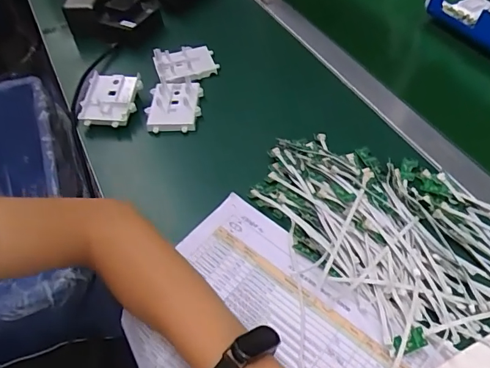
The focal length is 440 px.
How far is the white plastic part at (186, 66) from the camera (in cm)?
62.9
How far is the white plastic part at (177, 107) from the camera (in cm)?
57.9
